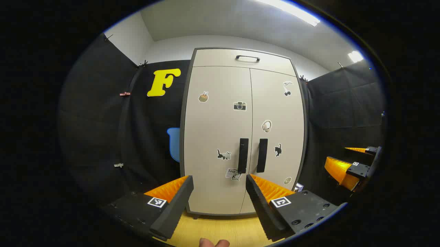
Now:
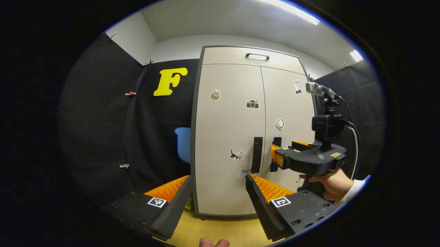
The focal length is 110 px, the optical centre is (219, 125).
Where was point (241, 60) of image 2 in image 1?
[231, 62]
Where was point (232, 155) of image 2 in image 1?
[219, 155]
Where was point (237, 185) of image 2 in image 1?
[225, 184]
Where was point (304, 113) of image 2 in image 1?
[292, 115]
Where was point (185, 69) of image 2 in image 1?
[178, 70]
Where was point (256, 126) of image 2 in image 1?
[243, 127]
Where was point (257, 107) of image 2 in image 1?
[244, 109]
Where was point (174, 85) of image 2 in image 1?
[167, 86]
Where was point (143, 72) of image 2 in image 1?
[138, 73]
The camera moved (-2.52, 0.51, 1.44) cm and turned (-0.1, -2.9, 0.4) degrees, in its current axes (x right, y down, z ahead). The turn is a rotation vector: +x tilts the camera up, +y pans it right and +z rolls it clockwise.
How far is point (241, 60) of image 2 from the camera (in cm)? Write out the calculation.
Same point in image 1: (231, 62)
Lens distortion: too large to triangulate
Depth by eye ≈ 40.4 cm
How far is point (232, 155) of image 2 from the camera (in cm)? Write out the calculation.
Same point in image 1: (219, 155)
Lens distortion: too large to triangulate
Depth by eye ≈ 37.3 cm
